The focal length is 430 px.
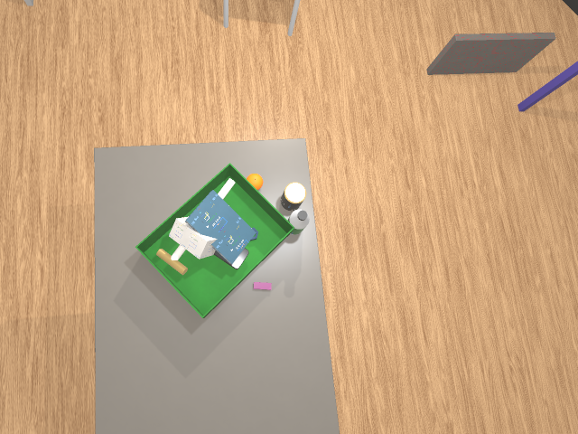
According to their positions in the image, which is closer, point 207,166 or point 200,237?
point 200,237

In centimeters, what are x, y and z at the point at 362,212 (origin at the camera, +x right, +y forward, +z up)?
(40.2, 240.2, 2.6)

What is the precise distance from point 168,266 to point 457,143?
189.8 centimetres

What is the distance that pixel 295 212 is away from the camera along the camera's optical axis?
1.39m

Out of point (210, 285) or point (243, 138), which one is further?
point (243, 138)

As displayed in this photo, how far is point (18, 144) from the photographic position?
7.275 ft

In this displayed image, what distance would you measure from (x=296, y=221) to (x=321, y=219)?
3.267 feet

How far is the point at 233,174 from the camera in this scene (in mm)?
1476

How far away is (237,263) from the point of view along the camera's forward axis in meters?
1.40

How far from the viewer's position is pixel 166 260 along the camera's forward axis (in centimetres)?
136.9

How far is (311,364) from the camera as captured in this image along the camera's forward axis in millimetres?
1423

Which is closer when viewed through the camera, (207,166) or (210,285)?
(210,285)

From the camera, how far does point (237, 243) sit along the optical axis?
136.2 centimetres

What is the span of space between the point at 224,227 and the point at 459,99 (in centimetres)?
193.5

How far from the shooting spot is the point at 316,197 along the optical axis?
2.38m

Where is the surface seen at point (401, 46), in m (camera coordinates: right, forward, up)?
(0.683, 2.677, 1.038)

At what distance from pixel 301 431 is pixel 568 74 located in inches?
86.73
